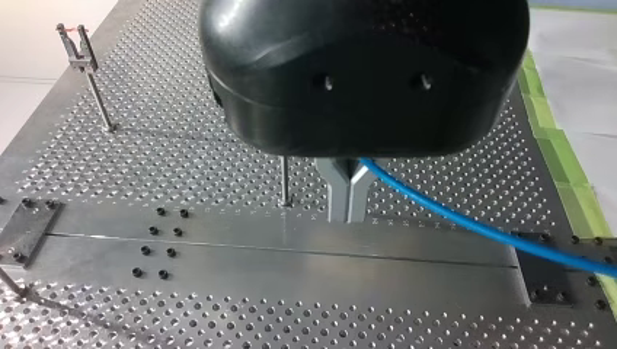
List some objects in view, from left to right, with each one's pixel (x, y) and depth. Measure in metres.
thin metal post: [10, 282], 0.472 m
metal post with clamp: [85, 60], 0.581 m
thin metal post: [108, 124], 0.673 m
flat gray metal plate: [170, 231], 0.553 m
thin metal post: [285, 201], 0.587 m

